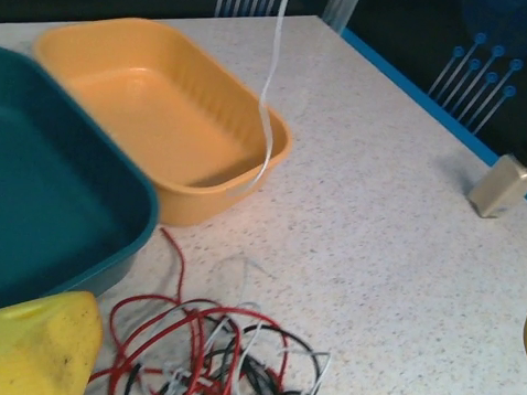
> Which border of the frame, right or left, lies furthest from the dark teal bin near (54, 210)?
right
> Which edge of the photo, right or left, is the orange tray near (171, 106) farther from?
right
